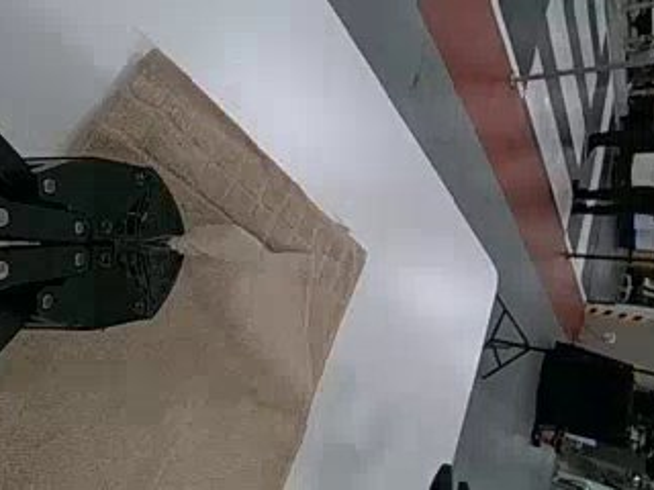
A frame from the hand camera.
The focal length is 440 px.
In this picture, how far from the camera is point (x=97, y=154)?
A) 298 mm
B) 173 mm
A

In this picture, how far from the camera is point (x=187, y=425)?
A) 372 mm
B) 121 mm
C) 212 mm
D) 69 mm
A

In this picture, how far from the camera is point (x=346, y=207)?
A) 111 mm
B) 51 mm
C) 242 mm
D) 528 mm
D

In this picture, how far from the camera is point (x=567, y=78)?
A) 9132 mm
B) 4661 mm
B

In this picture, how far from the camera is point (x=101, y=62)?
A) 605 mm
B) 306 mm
B

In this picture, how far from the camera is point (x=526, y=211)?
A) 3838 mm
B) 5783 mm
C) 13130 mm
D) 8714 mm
A

